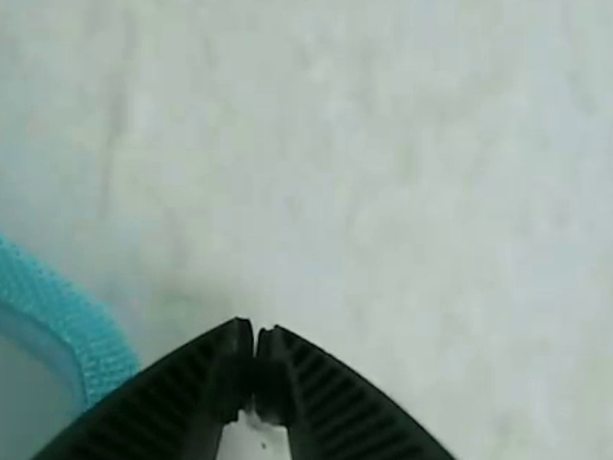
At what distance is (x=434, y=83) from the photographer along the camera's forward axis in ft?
0.58

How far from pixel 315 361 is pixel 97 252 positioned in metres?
0.06

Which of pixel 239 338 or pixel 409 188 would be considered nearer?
pixel 239 338

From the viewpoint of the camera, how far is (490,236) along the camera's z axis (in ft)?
0.57

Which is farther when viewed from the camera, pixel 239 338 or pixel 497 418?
pixel 497 418

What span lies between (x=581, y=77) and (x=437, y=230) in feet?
0.20

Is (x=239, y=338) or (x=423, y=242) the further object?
(x=423, y=242)

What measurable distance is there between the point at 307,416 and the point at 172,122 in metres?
0.09

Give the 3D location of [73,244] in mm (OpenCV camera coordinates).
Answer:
(-55, 4, 150)

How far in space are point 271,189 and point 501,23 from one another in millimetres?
79

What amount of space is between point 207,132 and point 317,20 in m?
0.04

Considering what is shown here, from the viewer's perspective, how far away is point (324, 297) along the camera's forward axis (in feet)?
0.54

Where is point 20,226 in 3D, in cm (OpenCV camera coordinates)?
(-6.6, -0.1, 14.7)

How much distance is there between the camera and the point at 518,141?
0.18m

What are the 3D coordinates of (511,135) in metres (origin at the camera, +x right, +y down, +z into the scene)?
(0.056, -0.026, 0.179)

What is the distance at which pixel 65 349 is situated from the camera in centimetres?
13.4

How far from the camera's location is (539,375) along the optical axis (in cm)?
17.4

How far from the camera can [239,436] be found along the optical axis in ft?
0.51

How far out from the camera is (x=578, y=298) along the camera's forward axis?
0.586 ft

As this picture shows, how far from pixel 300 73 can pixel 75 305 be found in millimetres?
83

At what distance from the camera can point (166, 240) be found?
0.16 m
